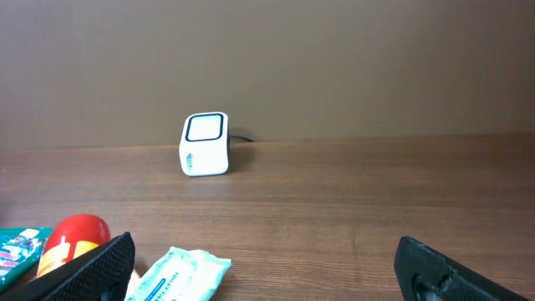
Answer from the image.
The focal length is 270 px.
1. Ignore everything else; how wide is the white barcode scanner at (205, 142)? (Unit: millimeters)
94 millimeters.
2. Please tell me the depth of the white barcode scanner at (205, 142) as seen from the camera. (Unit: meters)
0.508 meters.
